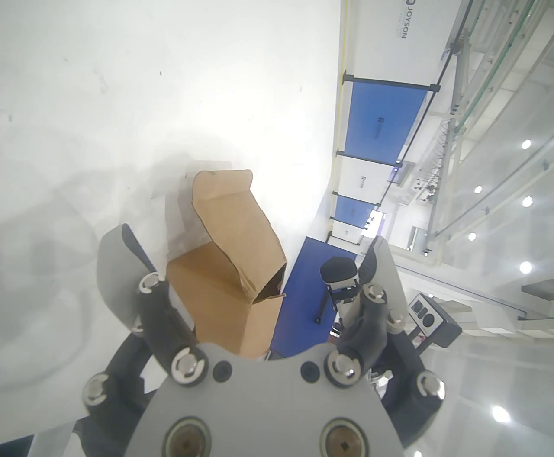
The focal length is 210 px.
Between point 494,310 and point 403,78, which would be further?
point 494,310

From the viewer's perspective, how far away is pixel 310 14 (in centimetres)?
24.1

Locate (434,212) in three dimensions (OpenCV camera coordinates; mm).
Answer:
(4644, -445, 5639)

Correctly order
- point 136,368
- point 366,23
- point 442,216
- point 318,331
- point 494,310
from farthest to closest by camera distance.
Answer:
1. point 442,216
2. point 494,310
3. point 366,23
4. point 318,331
5. point 136,368

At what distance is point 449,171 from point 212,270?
7.23 meters

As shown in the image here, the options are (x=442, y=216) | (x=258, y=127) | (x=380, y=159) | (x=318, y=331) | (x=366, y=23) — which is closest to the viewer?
(x=258, y=127)

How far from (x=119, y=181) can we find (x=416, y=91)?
3343mm

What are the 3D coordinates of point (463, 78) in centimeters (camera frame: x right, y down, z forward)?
(434.2, -334.7, 417.0)

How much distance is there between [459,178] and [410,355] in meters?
7.27

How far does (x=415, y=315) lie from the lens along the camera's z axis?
277 mm

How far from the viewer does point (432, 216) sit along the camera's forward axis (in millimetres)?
5735

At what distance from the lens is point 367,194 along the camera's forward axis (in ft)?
14.47

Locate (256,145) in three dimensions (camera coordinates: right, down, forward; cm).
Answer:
(-1.5, -9.6, 23.9)

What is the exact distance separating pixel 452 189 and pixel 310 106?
22.781ft

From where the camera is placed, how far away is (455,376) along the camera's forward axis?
481.1cm

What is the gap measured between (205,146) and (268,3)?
0.14 m

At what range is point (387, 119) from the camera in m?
2.86

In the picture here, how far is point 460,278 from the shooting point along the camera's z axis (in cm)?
503.6

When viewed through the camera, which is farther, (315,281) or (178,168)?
(315,281)

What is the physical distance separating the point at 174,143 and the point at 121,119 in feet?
0.12

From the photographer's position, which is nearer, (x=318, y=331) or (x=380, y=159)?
(x=318, y=331)

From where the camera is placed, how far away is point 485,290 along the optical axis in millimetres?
4570

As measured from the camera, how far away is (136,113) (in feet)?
0.37
